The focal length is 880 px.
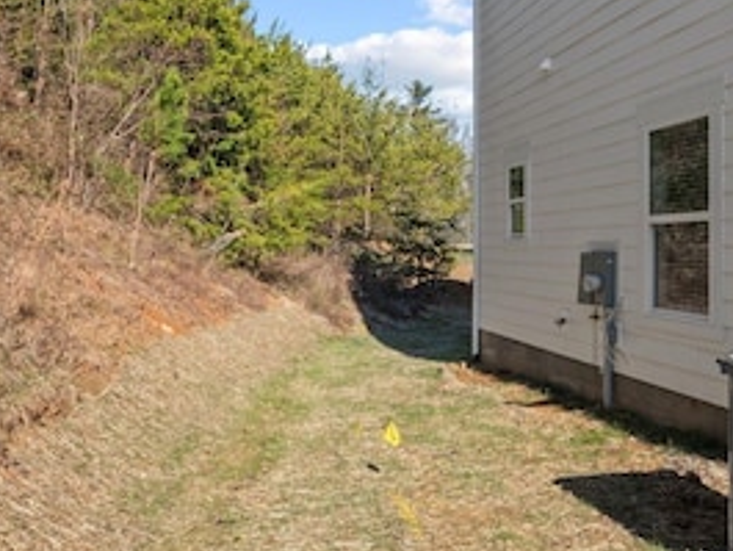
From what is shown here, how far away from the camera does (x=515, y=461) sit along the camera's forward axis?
19.1 ft

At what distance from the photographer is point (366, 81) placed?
2517cm

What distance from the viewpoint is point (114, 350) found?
7094mm

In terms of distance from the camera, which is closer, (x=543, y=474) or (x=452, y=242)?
(x=543, y=474)

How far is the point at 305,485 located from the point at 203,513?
2.51 ft

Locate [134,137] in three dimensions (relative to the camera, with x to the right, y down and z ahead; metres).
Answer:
(-3.72, -2.21, 13.87)

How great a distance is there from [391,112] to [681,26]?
19.3m

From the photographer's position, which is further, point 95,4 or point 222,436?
point 95,4

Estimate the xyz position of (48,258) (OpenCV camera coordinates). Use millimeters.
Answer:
(-2815, -150, 7700)

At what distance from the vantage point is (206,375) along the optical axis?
839 centimetres

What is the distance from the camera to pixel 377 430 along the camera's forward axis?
6953mm

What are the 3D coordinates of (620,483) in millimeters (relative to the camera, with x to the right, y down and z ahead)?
(1454, 1183, 5100)

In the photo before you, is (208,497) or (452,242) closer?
(208,497)

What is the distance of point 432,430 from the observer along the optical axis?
6.92 metres

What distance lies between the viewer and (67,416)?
5.31 meters

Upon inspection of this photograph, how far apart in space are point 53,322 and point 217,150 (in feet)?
34.5

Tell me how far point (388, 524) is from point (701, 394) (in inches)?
104

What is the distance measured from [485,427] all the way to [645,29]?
10.8 ft

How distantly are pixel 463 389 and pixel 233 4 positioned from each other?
35.4 feet

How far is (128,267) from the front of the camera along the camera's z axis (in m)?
10.6

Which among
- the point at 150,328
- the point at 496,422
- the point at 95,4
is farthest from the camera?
the point at 95,4

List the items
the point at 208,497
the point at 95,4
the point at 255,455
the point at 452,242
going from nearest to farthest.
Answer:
the point at 208,497
the point at 255,455
the point at 95,4
the point at 452,242

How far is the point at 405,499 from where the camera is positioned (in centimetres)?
495
